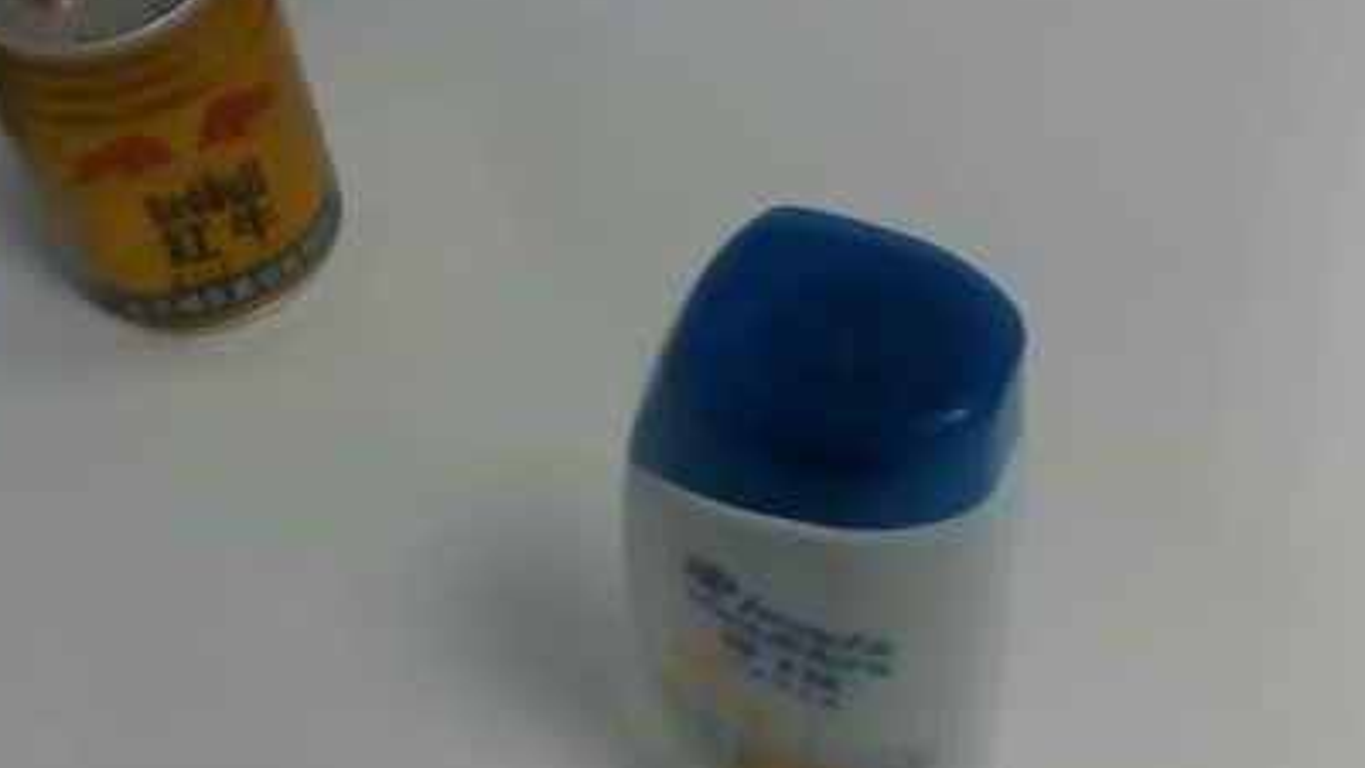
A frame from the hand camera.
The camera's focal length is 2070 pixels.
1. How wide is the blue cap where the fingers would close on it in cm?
That'd be about 4.6 centimetres.
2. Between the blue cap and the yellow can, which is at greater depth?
the yellow can
